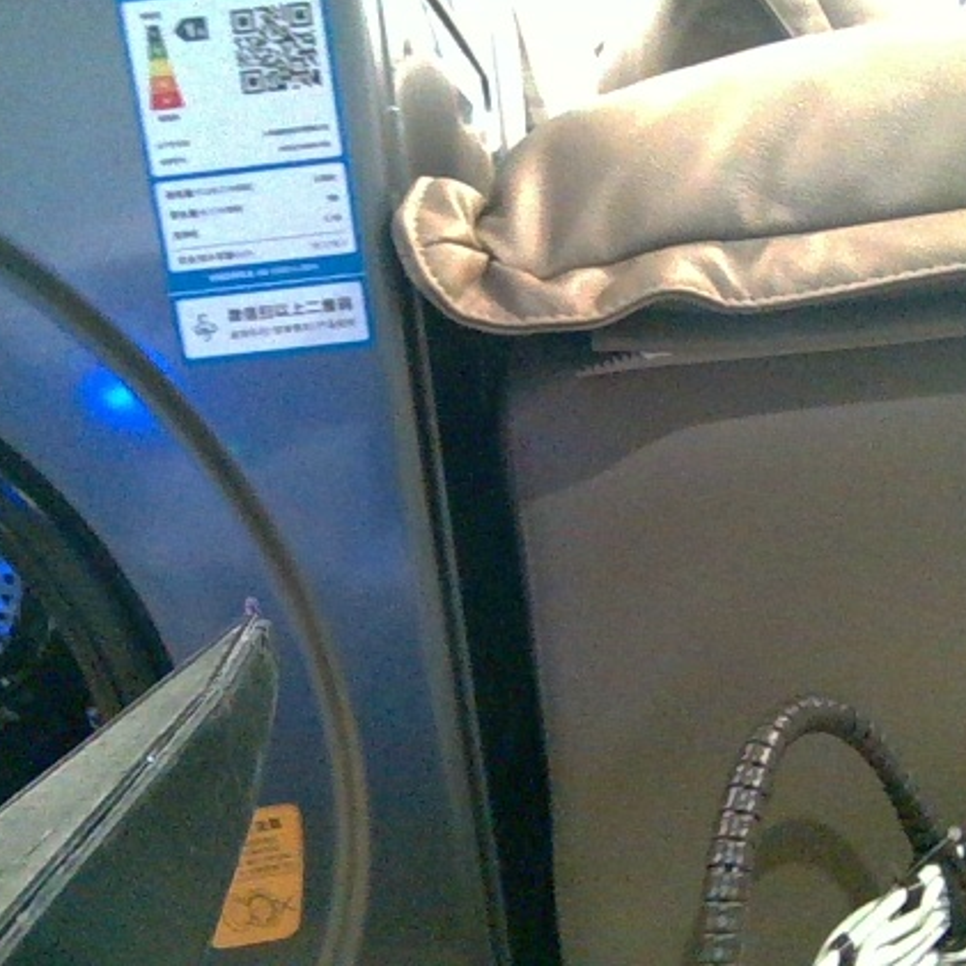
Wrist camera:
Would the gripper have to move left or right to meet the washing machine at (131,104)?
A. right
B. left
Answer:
B.
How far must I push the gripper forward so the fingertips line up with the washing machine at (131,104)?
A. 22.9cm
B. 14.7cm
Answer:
A.
